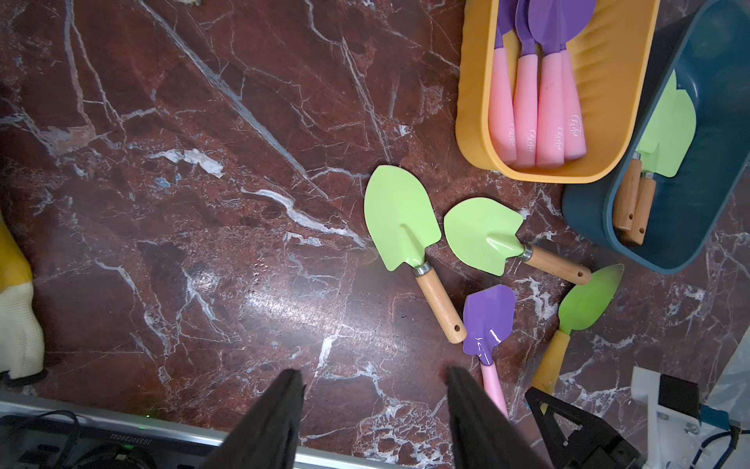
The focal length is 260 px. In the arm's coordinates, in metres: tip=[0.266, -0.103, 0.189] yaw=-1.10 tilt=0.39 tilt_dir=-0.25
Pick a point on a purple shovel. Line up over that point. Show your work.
Purple shovel: at (558, 18)
Going straight down, the gripper lands at: (327, 253)
Error right in the image ≈ 0.225 m
Error up in the image ≈ 0.210 m
Image right, in the arm's axes = (cos(yaw), sin(yaw)) = (cos(-1.10), sin(-1.10)) = (0.454, -0.891)
Image up, in the arm's axes = (-sin(yaw), cos(yaw)) = (0.891, 0.454)
Move = error right × image right + error up × image up = 0.225 × (0.454, -0.891) + 0.210 × (0.891, 0.454) = (0.289, -0.105) m
New position = tip + move = (0.266, -0.103) + (0.289, -0.105) = (0.555, -0.208) m
Distance to move = √(0.289² + (-0.105)²) = 0.307 m
Already lined up (within 0.02 m)? 0.307 ≥ 0.02, so no
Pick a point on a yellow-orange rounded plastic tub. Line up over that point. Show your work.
Yellow-orange rounded plastic tub: at (610, 47)
Going straight down, the gripper lands at: (327, 253)
Error right in the image ≈ 0.277 m
Error up in the image ≈ 0.187 m
Image right, in the arm's axes = (cos(yaw), sin(yaw)) = (cos(-1.10), sin(-1.10)) = (0.454, -0.891)
Image up, in the arm's axes = (-sin(yaw), cos(yaw)) = (0.891, 0.454)
Move = error right × image right + error up × image up = 0.277 × (0.454, -0.891) + 0.187 × (0.891, 0.454) = (0.292, -0.162) m
New position = tip + move = (0.266, -0.103) + (0.292, -0.162) = (0.558, -0.265) m
Distance to move = √(0.292² + (-0.162)²) = 0.334 m
Already lined up (within 0.02 m)? 0.334 ≥ 0.02, so no
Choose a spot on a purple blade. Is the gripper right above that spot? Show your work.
Purple blade: at (490, 305)
Going straight down, the gripper lands at: (327, 253)
Error right in the image ≈ 0.184 m
Error up in the image ≈ -0.067 m
Image right, in the arm's axes = (cos(yaw), sin(yaw)) = (cos(-1.10), sin(-1.10)) = (0.454, -0.891)
Image up, in the arm's axes = (-sin(yaw), cos(yaw)) = (0.891, 0.454)
Move = error right × image right + error up × image up = 0.184 × (0.454, -0.891) + (-0.067) × (0.891, 0.454) = (0.024, -0.194) m
New position = tip + move = (0.266, -0.103) + (0.024, -0.194) = (0.290, -0.297) m
Distance to move = √(0.024² + (-0.194)²) = 0.195 m
Lined up (within 0.02 m)? 0.195 ≥ 0.02, so no
